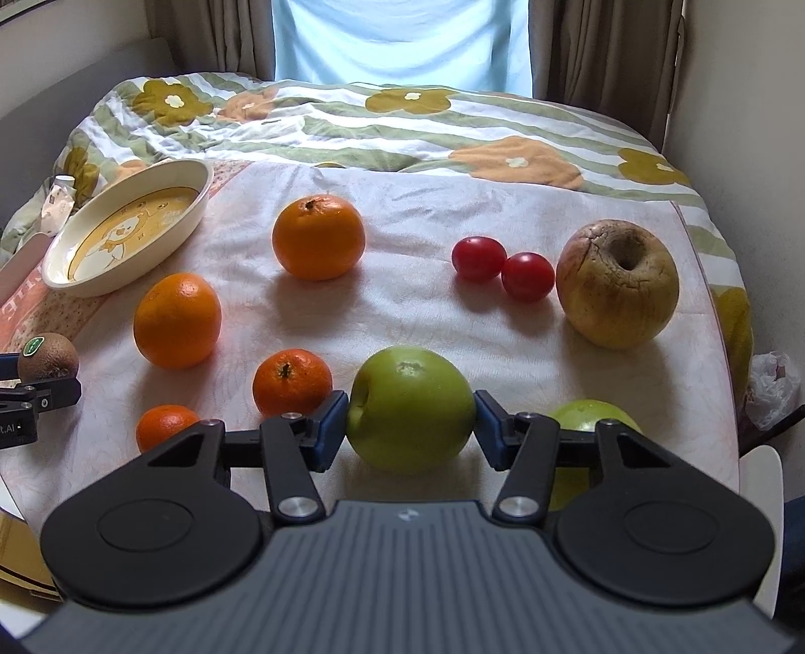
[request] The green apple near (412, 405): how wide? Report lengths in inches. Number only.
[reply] 1.7
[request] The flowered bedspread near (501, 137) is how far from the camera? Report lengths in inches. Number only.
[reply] 32.1
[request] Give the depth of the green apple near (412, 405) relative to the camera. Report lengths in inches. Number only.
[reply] 4.5
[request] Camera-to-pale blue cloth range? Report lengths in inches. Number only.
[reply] 47.4
